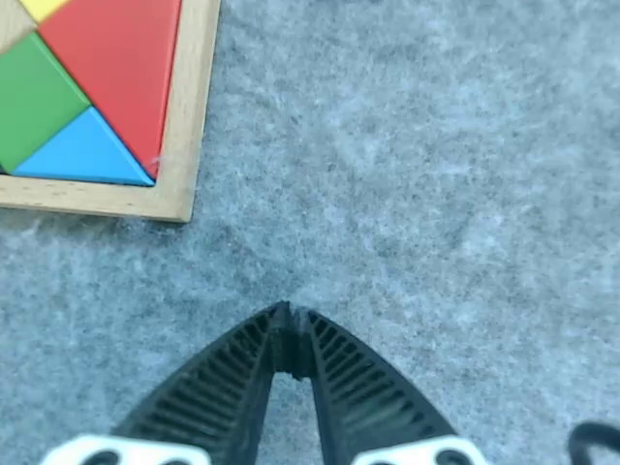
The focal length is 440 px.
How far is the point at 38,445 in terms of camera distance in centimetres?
13.5

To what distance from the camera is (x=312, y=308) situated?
0.134 m

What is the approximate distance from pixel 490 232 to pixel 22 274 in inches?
5.92

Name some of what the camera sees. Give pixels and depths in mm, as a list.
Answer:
- red triangle (121, 58): 141 mm
- light blue triangle (85, 156): 137 mm
- wooden tray (192, 97): 139 mm

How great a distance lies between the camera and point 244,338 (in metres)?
0.108

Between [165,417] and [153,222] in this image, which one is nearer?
[165,417]

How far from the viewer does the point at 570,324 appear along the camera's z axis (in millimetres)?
129

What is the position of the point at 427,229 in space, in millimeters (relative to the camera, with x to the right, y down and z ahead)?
(33, -1, 135)

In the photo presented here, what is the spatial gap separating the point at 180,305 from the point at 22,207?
59 mm

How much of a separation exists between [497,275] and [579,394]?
0.040 metres

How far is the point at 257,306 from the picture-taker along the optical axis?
0.136m

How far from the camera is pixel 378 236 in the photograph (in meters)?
0.136

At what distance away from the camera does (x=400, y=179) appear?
0.451ft

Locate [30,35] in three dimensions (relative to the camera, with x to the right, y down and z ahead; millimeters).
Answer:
(-96, -65, 144)

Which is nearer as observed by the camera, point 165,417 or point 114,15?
point 165,417

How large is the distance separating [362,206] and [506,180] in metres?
0.045

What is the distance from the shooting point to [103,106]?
0.456ft

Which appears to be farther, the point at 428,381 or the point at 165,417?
the point at 428,381
